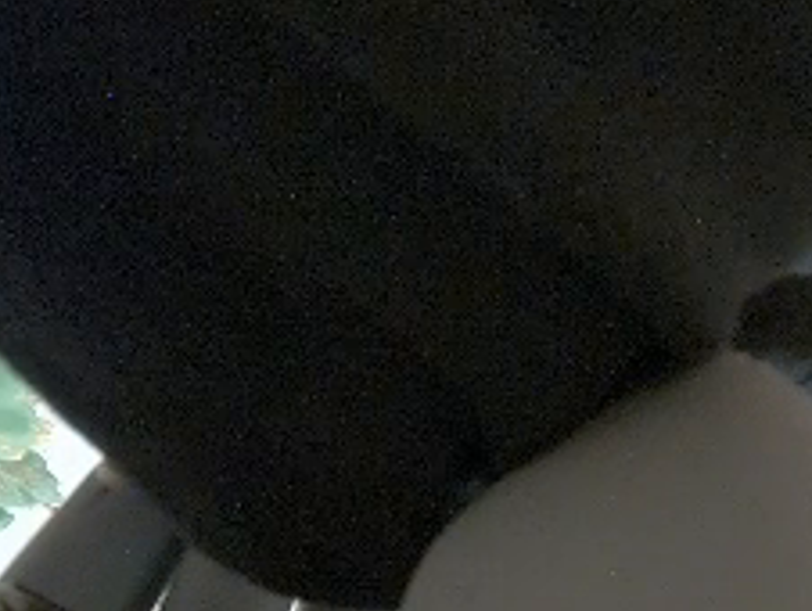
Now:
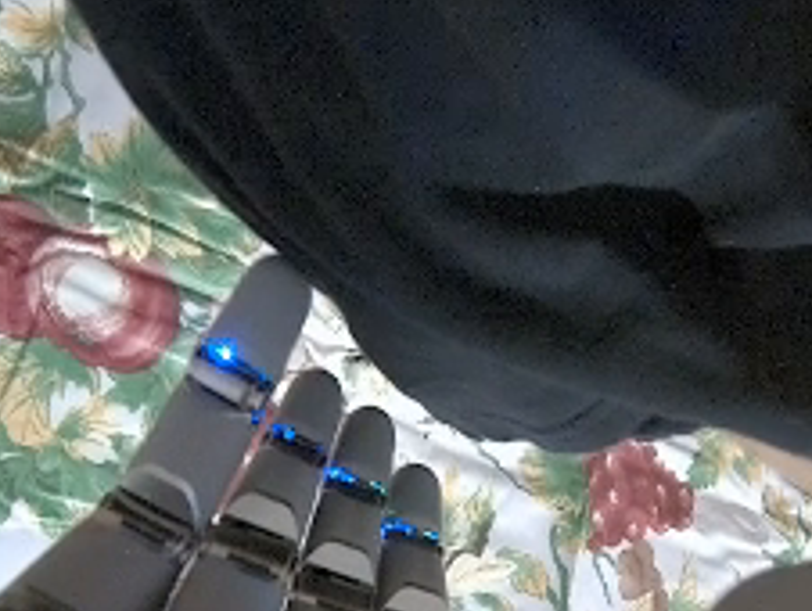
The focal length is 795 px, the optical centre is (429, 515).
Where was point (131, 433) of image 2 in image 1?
hidden
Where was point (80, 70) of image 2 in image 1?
out of view
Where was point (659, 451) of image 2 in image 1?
hidden
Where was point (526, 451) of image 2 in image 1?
hidden
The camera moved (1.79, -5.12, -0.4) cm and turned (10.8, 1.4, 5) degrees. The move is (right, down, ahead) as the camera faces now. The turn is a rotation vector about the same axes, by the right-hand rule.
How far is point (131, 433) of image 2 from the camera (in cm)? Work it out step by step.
In image 1: hidden, so can't triangulate
Depth ≈ 37.1 cm
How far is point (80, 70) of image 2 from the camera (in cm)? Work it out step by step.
In image 1: out of view, so can't triangulate
Depth ≈ 34.8 cm
